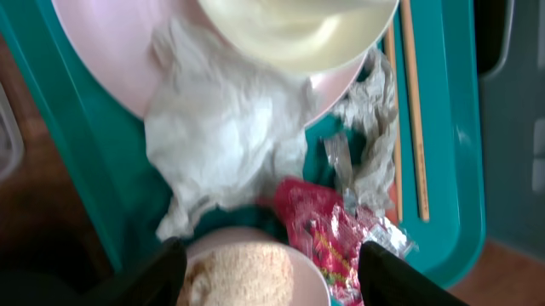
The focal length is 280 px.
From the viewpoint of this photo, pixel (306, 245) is 17.1 cm away.
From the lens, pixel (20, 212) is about 16.6 cm away.
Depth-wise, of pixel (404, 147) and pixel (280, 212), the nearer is pixel (280, 212).
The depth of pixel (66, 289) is 15.2 cm.
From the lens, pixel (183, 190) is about 15.9 cm away.
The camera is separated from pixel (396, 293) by 6.9 cm.
